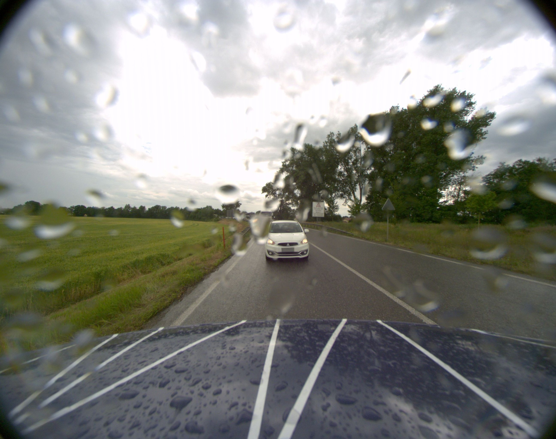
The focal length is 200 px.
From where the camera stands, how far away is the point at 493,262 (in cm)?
702

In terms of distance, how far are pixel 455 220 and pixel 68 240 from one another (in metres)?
53.7

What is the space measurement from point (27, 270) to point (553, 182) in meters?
49.2

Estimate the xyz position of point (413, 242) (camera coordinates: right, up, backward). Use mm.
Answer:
(9511, -1435, -13778)

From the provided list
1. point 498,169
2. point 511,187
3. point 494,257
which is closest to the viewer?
point 494,257

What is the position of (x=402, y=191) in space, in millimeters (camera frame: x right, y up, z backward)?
(26674, 6395, -42026)

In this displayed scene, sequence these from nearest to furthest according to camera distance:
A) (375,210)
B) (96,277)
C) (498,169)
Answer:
(96,277) → (498,169) → (375,210)

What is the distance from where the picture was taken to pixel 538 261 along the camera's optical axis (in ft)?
25.5

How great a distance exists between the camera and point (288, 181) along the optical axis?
70.7 meters

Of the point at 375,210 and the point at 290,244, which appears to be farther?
the point at 375,210

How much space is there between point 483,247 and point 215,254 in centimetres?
1533

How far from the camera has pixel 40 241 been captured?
17645mm

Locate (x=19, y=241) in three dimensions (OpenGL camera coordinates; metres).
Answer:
(-23.69, -1.78, -17.79)

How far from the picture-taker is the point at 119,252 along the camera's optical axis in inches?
519

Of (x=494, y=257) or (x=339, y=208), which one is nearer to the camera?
(x=494, y=257)

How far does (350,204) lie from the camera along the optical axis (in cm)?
3524

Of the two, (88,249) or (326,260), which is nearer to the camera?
(326,260)

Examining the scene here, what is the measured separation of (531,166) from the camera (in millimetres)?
31396

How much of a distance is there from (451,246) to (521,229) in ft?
48.2

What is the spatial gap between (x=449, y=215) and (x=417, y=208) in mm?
5188

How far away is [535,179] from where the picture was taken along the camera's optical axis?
31902 millimetres

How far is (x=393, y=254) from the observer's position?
873 centimetres

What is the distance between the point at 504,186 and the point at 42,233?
66.2 metres
